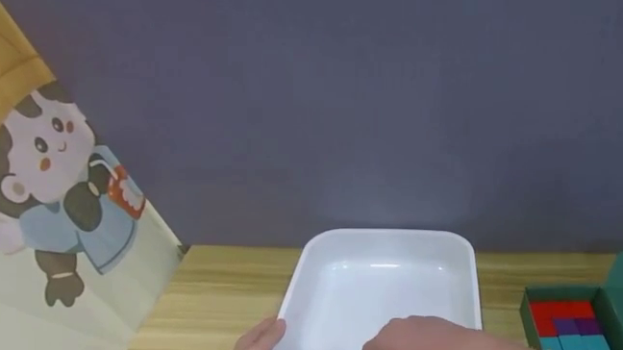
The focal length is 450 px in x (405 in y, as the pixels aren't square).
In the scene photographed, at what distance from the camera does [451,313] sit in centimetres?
53.0

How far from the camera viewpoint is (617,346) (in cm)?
45.6

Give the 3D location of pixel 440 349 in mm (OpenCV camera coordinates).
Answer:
(115, 176, 378)

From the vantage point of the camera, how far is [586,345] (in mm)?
480

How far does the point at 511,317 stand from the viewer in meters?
0.57

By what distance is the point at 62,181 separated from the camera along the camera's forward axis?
1.915 ft

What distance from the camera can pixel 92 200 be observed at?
2.056 ft

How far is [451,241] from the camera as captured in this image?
1.994 ft

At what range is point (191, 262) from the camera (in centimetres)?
78.0

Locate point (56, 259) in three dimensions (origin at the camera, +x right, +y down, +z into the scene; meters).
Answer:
(-0.274, 0.107, 0.556)

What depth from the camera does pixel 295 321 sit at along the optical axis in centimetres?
58.1
